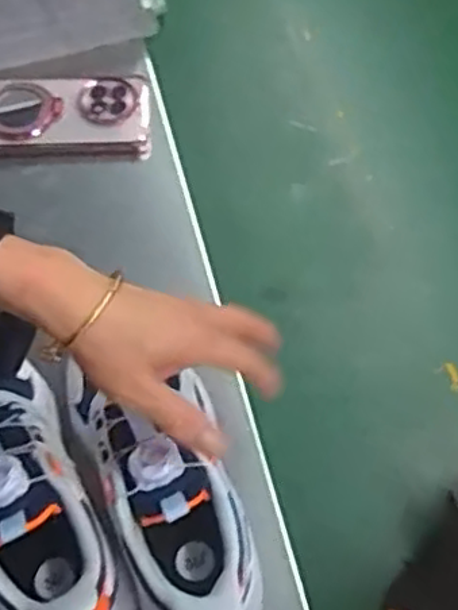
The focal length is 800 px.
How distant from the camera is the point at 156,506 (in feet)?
1.51

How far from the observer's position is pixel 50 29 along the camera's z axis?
70.4 centimetres

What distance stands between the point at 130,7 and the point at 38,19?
0.263ft

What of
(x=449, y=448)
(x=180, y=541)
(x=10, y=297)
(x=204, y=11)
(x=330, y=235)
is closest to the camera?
(x=10, y=297)

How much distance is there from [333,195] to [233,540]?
13.22 inches

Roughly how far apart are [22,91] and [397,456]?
43.8 centimetres

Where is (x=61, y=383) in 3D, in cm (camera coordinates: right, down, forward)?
(-11.7, 5.4, 58.7)

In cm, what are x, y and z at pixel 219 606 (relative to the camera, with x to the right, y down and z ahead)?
(-0.4, 15.9, 44.9)

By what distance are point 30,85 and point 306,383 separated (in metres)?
0.35

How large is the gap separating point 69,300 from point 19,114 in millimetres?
330

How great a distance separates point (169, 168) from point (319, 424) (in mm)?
253

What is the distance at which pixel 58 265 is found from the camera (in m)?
0.43

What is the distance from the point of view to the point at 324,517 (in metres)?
0.61

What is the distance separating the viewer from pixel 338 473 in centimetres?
61.3

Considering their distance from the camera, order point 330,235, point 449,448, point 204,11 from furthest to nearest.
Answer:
point 204,11 > point 330,235 > point 449,448

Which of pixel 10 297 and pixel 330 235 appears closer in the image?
pixel 10 297

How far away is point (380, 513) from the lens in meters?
0.60

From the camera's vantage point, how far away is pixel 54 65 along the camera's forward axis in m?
0.73

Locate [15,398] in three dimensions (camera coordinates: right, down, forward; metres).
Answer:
(-0.135, 0.058, 0.536)

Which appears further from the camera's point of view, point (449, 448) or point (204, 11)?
point (204, 11)

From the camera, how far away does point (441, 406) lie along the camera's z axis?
0.63m

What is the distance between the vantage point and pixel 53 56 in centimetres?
72.6
